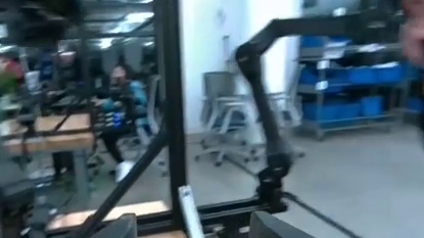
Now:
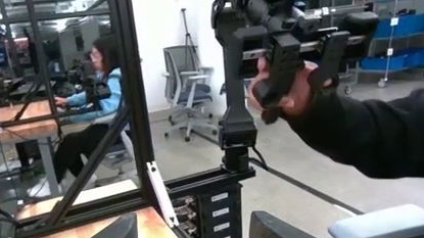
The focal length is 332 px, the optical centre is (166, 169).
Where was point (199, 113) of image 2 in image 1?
[233, 140]
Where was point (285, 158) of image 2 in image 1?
[320, 196]
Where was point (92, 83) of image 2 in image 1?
[131, 101]
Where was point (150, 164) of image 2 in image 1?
[184, 188]
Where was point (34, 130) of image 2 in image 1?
[72, 142]
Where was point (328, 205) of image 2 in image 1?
out of view
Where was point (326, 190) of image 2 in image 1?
[359, 231]
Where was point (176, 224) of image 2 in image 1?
out of view
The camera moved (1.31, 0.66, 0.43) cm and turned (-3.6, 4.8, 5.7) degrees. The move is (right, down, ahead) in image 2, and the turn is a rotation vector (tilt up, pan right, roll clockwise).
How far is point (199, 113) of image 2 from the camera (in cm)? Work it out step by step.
In image 1: (233, 140)
Lens distortion: small
With the camera's turn undone = (233, 140) rotated by (3.6, -4.8, -5.7) degrees = (201, 114)
Parallax in x = 201 - 199 = 2 px, too small to triangulate
Estimated depth ≈ 433.7 cm
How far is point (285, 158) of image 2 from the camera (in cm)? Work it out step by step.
In image 1: (320, 196)
Lens distortion: small
With the camera's turn undone = (320, 196) rotated by (3.6, -4.8, -5.7) degrees = (288, 161)
Parallax in x = 288 - 285 = 3 px, too small to triangulate
Estimated depth ≈ 313.5 cm
